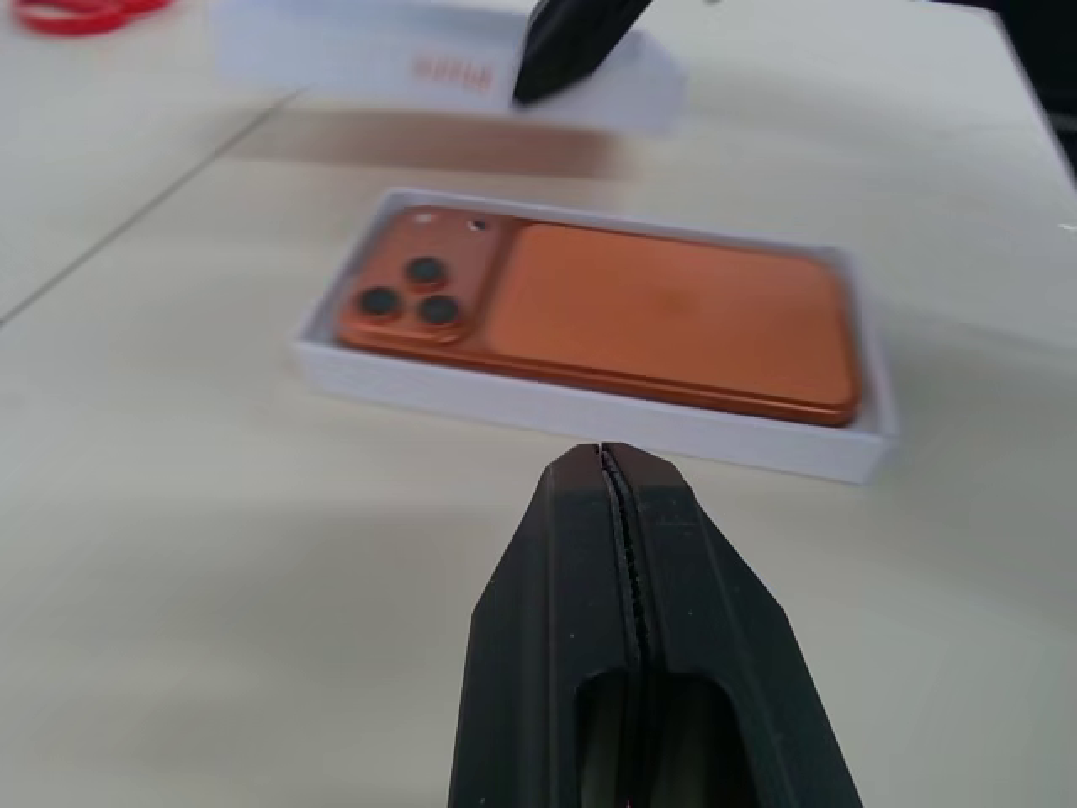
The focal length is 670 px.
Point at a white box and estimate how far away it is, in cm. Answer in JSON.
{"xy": [847, 453], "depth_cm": 18.8}
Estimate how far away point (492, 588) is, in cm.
7.0
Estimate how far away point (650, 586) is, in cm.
6.4
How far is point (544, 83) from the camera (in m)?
0.236
